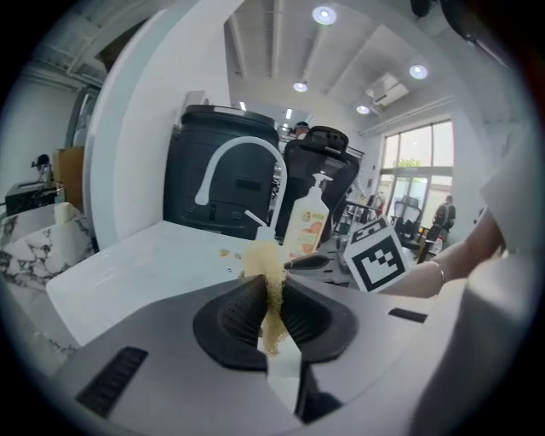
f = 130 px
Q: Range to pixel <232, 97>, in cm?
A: Depth: 447.5 centimetres.
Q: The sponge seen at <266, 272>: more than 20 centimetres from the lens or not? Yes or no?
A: no
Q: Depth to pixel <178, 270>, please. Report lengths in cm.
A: 33.0 centimetres.
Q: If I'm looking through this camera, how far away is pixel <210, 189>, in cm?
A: Looks like 55.3 centimetres.
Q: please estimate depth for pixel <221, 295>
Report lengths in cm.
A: Pixel <221, 295> sits about 6.7 centimetres away.
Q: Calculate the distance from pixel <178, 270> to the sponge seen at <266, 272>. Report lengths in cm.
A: It comes to 39.0 centimetres.
